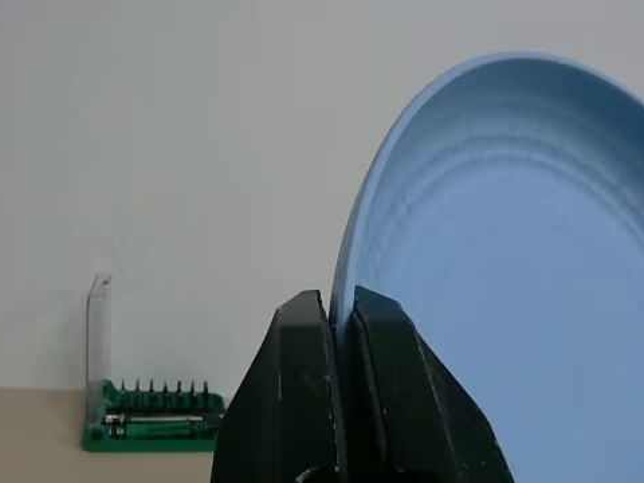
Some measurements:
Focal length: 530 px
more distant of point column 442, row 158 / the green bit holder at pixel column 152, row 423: The green bit holder at pixel column 152, row 423.
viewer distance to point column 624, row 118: 181mm.
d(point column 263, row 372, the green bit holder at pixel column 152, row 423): 548mm.
